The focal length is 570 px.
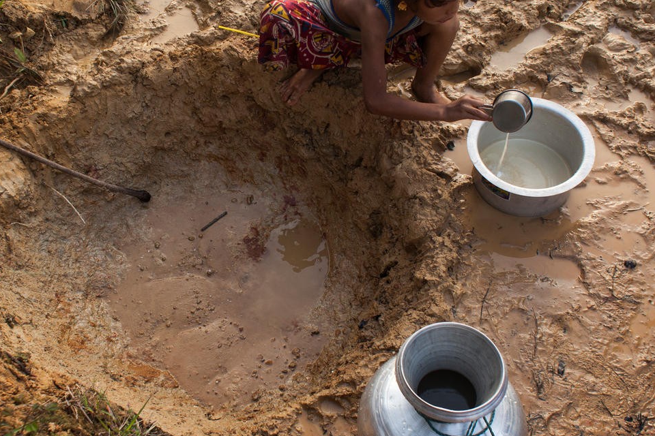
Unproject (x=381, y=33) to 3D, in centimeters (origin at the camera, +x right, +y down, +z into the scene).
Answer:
(23, -81, 254)

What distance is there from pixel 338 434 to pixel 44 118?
2.16 m

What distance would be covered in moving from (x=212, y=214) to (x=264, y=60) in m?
0.98

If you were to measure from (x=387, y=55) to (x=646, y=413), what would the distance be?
6.24ft

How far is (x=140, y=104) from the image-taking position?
10.2ft

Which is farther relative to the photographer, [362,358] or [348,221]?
[348,221]

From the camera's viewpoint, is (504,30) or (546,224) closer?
(546,224)

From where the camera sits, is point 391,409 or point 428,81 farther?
point 428,81

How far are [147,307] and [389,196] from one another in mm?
1438

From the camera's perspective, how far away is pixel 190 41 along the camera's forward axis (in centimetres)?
314

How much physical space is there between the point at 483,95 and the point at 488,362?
167cm

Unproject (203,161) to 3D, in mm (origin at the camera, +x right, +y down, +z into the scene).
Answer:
(-763, -350, 3449)

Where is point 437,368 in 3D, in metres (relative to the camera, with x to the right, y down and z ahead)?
(0.40, 0.56, 2.22)

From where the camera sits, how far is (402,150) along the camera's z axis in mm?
2904

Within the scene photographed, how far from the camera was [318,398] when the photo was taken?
2.42m

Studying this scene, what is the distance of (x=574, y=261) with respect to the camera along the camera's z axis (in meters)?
2.76

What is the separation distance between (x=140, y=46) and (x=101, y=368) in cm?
176

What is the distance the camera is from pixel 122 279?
10.3ft

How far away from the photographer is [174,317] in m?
3.07

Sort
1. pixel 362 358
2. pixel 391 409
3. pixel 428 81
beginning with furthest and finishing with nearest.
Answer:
pixel 428 81
pixel 362 358
pixel 391 409

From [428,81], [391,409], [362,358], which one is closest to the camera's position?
[391,409]

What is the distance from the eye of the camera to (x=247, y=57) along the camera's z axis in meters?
3.10

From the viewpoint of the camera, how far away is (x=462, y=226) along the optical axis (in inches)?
109
